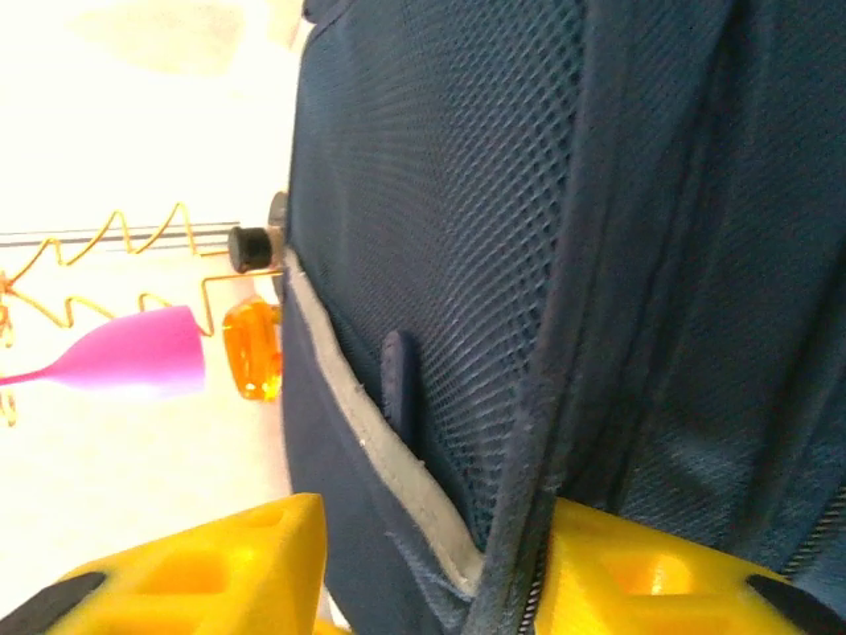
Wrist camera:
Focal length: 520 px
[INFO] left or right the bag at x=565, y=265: right
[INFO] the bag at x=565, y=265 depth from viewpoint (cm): 7.0
